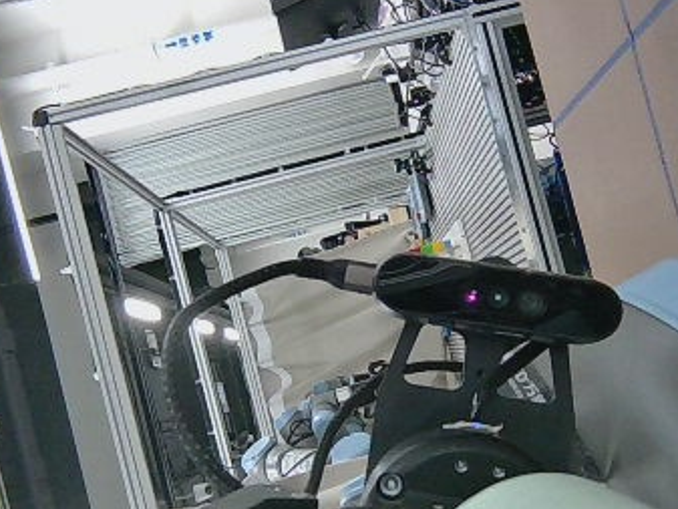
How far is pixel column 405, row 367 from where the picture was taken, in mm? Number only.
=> 330
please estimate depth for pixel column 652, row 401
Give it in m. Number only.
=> 0.383
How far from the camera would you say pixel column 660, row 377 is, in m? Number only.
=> 0.386
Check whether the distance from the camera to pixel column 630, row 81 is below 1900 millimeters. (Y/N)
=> Y
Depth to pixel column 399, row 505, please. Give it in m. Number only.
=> 0.290
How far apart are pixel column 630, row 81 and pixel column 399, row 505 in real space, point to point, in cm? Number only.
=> 82.2
